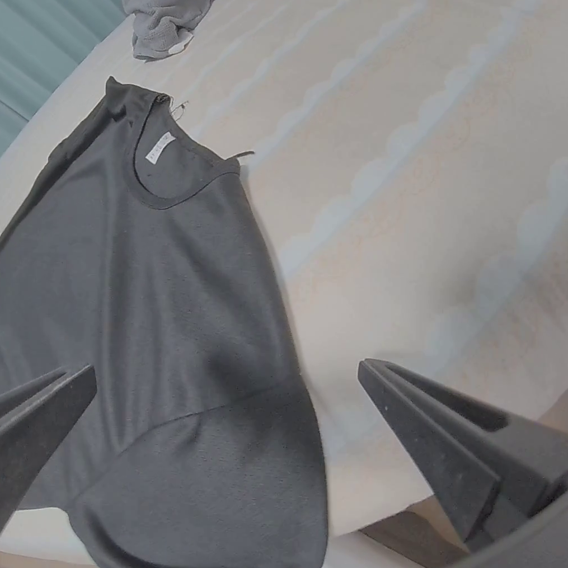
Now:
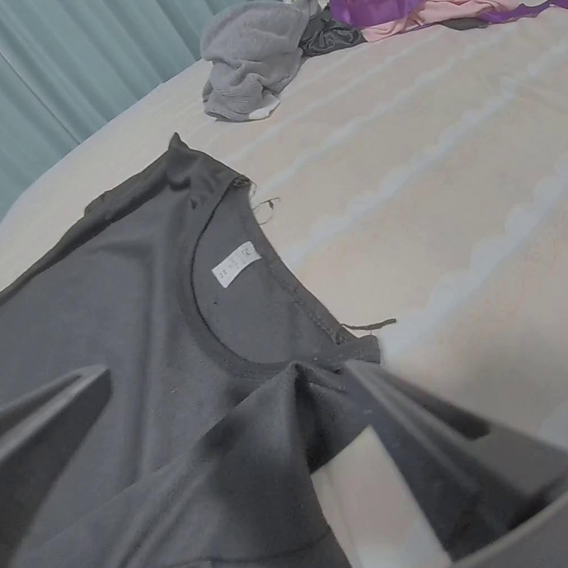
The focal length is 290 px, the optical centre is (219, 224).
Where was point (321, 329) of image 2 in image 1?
[211, 164]
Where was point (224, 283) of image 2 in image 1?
[154, 161]
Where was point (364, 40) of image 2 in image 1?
out of view
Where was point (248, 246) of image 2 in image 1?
[167, 134]
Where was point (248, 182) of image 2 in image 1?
[167, 97]
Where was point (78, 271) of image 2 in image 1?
[52, 202]
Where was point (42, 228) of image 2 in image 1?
[14, 194]
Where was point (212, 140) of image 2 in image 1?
[143, 77]
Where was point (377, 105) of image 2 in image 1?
[260, 21]
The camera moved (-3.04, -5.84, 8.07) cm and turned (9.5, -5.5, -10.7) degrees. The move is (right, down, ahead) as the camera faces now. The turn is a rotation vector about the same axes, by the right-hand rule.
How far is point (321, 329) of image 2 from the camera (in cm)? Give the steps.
Same point in image 1: (211, 164)
Lens distortion: too large to triangulate
Depth: about 13.3 cm
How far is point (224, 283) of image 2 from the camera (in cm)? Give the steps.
Same point in image 1: (154, 161)
Lens distortion: small
With the camera's turn undone = (154, 161) rotated by (-9.5, 5.5, 10.7) degrees = (192, 202)
Shift in y = 202 - 283 = -81 px
Pixels from centre = 202 - 224 = -22 px
Depth = (focal length * move down - pixels from centre * move ahead) / shift = (290 * (-5.84) - (-22) * 8.07) / (-81) = (-1693.6 - (-177.54)) / (-81) = -1516.06 / (-81) = 18.7 cm
